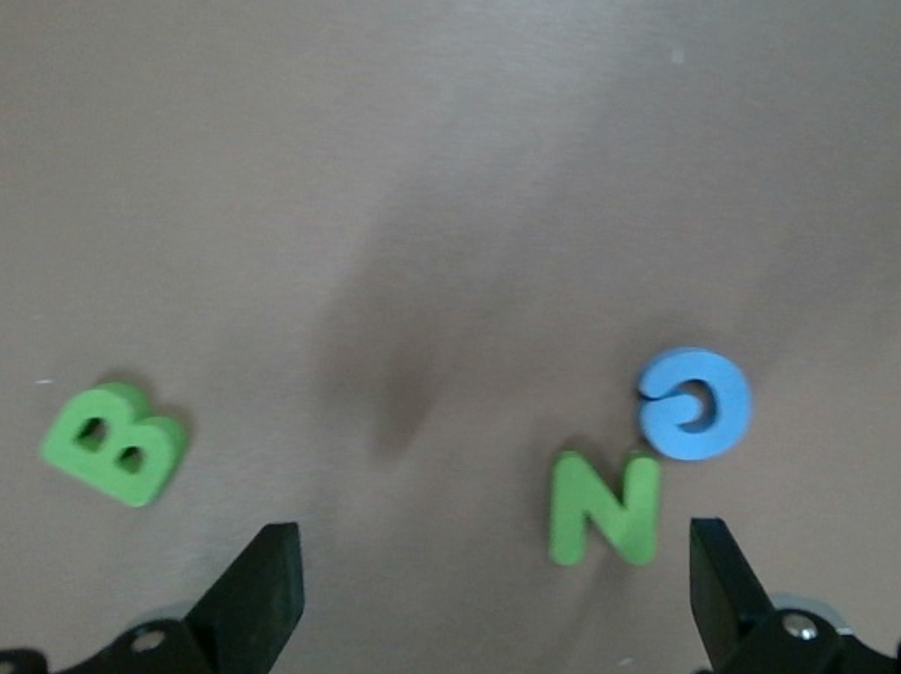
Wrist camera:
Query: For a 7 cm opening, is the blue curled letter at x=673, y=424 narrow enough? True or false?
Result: true
